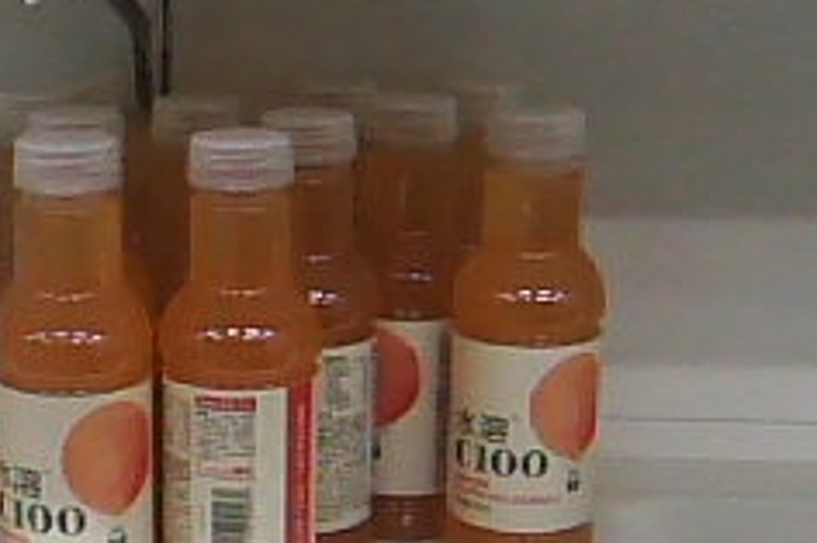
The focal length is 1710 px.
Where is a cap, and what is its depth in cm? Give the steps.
Location: (233, 160)
Edges: (188, 160), (292, 160)
Size in pixels = 292 - 188 = 104 px
True size: about 3.8 cm
Distance from the camera = focal length * true size / size in pixels = 1710 * 3.8 / 104 = 62.5 cm
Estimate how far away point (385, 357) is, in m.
0.734
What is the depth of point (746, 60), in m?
0.816
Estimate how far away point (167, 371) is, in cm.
65.3
